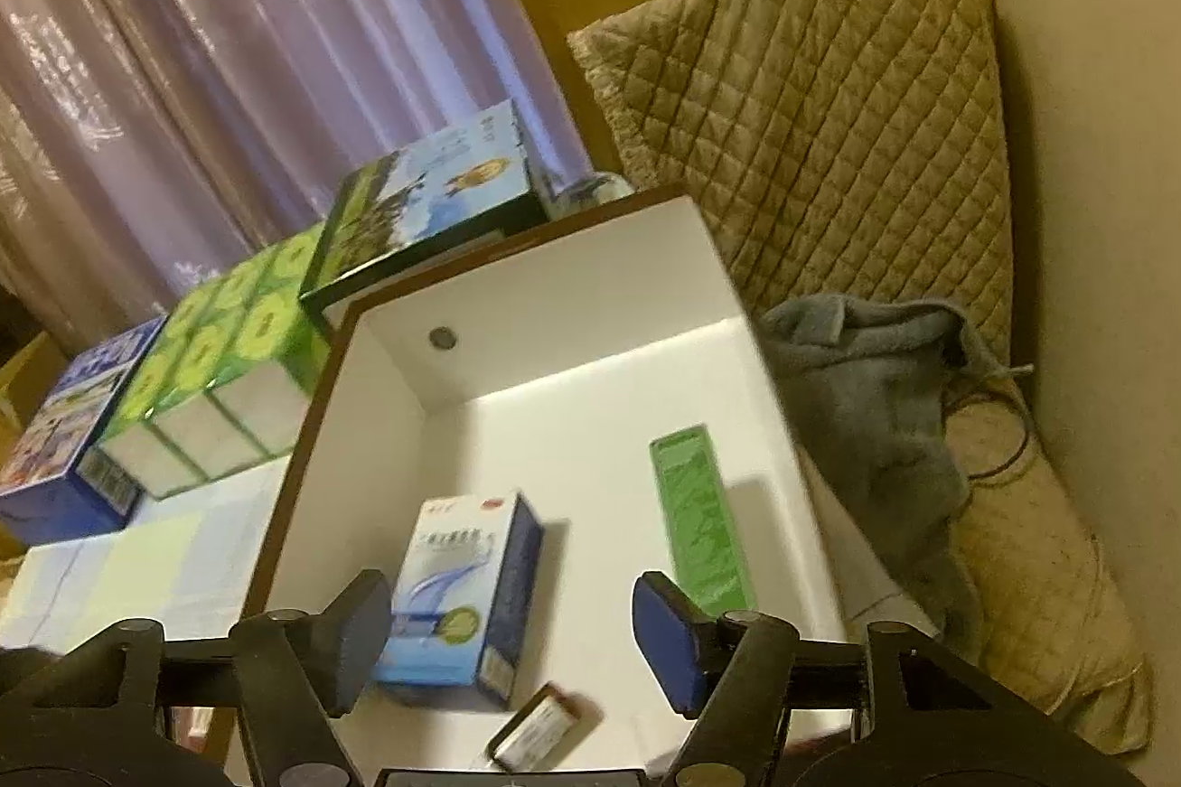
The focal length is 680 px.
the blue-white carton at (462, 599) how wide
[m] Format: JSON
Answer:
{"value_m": 0.074}
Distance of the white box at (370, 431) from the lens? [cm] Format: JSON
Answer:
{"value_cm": 43.9}
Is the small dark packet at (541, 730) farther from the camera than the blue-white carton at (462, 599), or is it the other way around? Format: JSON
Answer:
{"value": "blue-white carton"}
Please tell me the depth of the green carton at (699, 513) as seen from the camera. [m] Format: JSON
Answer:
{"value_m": 0.296}
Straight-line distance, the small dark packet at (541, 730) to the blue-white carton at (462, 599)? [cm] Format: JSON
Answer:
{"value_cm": 8.1}
